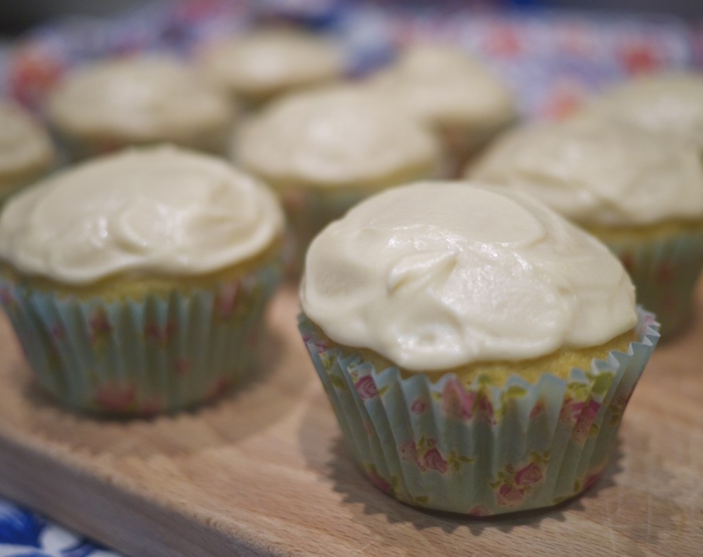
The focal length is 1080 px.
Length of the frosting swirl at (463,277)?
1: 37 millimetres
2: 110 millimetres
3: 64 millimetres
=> 3
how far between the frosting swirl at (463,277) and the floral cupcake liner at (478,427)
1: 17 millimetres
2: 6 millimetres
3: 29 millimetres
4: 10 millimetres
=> 3
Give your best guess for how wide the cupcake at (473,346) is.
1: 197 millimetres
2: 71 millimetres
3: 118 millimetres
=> 2
